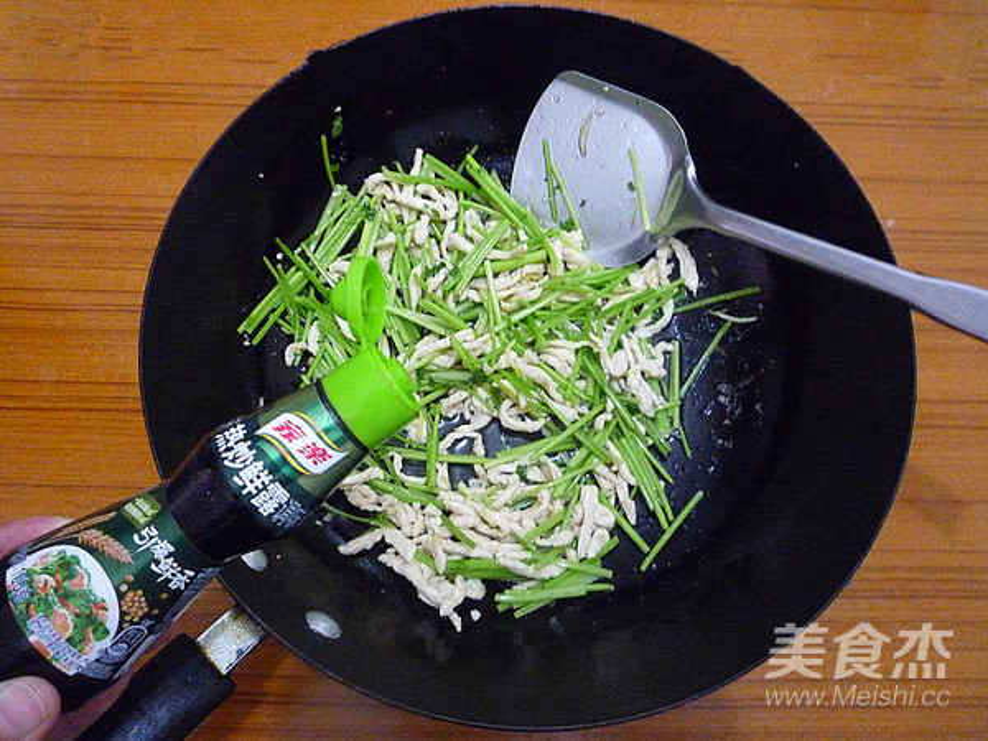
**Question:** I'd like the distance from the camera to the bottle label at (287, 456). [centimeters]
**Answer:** 27.9 centimeters

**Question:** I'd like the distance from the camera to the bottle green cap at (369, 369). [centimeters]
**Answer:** 28.0 centimeters

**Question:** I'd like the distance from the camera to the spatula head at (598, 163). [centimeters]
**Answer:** 41.6 centimeters

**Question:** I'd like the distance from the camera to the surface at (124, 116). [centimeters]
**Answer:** 43.0 centimeters

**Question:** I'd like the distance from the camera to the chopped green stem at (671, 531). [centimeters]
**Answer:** 39.9 centimeters

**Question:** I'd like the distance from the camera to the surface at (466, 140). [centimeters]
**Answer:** 43.7 centimeters

